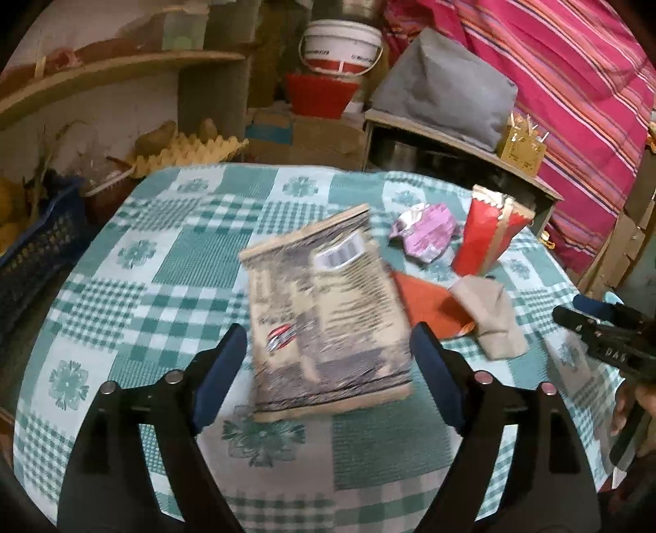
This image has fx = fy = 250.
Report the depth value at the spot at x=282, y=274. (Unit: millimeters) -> The distance between the lens and the spot at x=282, y=274 is 158 millimeters.
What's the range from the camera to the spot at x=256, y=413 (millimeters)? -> The range from the camera to the spot at x=256, y=413 is 126 millimeters.
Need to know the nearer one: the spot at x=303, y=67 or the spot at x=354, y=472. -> Comparing the spot at x=303, y=67 and the spot at x=354, y=472, the smaller distance from the camera belongs to the spot at x=354, y=472.
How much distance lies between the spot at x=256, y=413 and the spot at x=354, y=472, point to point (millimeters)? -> Going straight from the spot at x=256, y=413 to the spot at x=354, y=472 covers 68 millimeters.
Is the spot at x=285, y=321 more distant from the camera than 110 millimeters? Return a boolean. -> true
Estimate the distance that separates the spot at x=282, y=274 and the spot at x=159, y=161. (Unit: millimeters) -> Measured point to point, the spot at x=282, y=274 and the spot at x=159, y=161 are 567 millimeters apart.
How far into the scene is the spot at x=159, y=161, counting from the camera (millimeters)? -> Seen from the camera, the spot at x=159, y=161 lies at a depth of 487 millimeters.
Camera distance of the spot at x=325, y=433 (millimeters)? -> The depth of the spot at x=325, y=433 is 125 millimeters.
